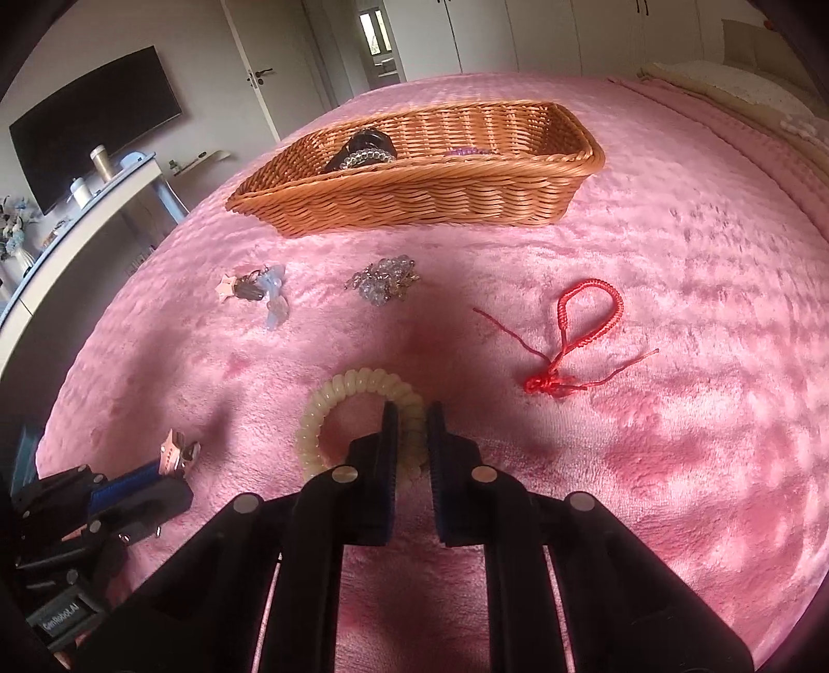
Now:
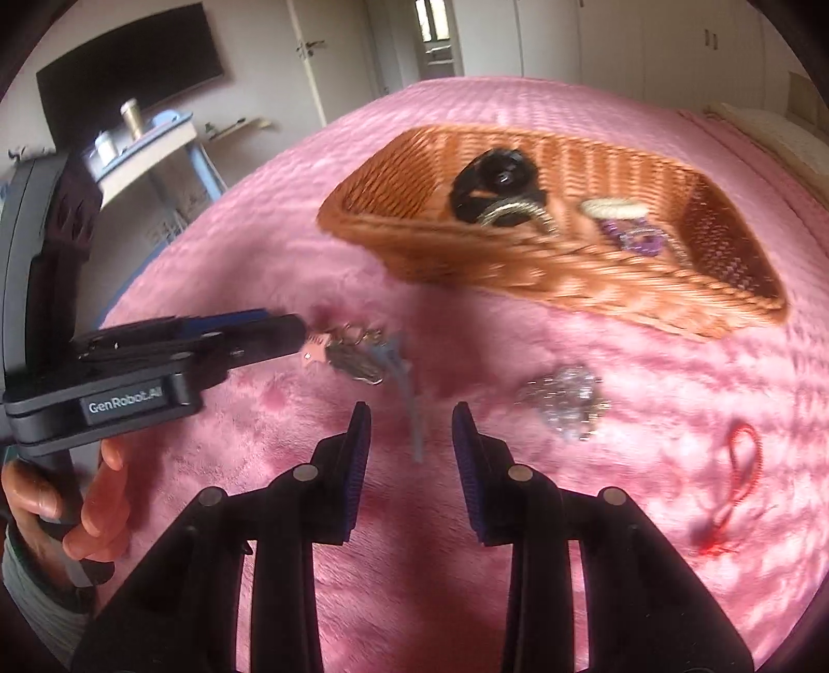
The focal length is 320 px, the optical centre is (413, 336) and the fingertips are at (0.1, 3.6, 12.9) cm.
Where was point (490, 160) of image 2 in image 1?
[354, 140]
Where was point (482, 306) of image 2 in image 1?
[338, 239]
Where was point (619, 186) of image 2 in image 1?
[477, 135]
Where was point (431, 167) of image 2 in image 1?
[325, 160]
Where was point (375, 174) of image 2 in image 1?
[271, 169]
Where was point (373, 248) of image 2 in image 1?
[260, 214]
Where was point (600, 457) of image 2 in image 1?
[409, 314]
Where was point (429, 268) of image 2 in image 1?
[301, 219]
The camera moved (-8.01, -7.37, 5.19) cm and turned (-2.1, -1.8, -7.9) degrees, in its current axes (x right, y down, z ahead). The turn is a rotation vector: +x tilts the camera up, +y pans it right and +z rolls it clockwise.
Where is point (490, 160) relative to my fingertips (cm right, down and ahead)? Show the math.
In image 1: (354, 140)
Lens distortion: too large to triangulate
Depth ≈ 21.0 cm
Right of the camera ≈ 5.8 cm
Down from the camera ≈ -13.2 cm
From the fingertips = (right, down, depth) − fingertips = (5.8, -13.2, 21.0) − (0.1, 3.6, 12.9) = (5.7, -16.8, 8.1) cm
Between the fingers? no
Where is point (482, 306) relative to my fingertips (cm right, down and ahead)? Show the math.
In image 1: (338, 239)
Lens distortion: small
Corrected for the turn = (338, 239) rotated by (2.1, 1.8, 7.9) degrees = (363, 218)
Shift in x = 363 − 482 = -119 px
Pixels from centre = 363 − 413 = -50 px
Depth = (focal length × move right − pixels from centre × move ahead) ÷ shift = (320 × (-8.01) − (-50) × 5.19) ÷ (-119) = (-2563.2 − (-259.5)) ÷ (-119) = -2303.7 ÷ (-119) = 19.4 cm
Right of the camera = (x − centre x) × depth ÷ focal length = (482 − 413) × 19.4 ÷ 320 = 4.2 cm
Down from the camera = (y − centre y) × depth ÷ focal length = (306 − 336) × 19.4 ÷ 320 = -1.8 cm
From the fingertips = (right, down, depth) − fingertips = (4.2, -1.8, 19.4) − (0.1, 3.6, 12.9) = (4.1, -5.4, 6.5) cm
Between the fingers? no
